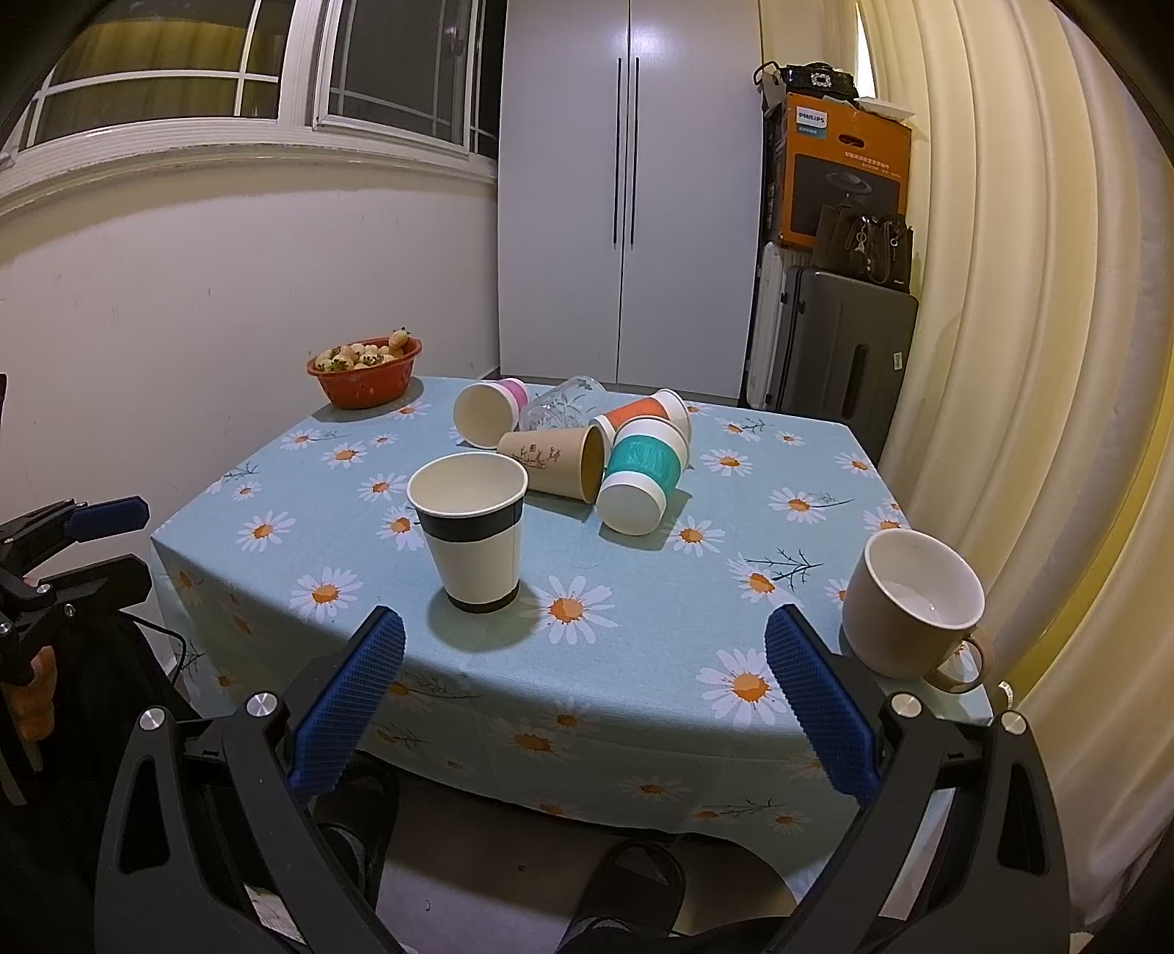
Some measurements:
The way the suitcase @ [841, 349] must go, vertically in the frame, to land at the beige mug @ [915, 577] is down.
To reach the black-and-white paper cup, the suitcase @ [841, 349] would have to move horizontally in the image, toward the left.
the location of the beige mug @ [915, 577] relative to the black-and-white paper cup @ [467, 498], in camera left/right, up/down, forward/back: 33.0 cm right, 6.2 cm down and 2.3 cm back
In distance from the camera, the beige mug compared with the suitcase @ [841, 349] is closer.
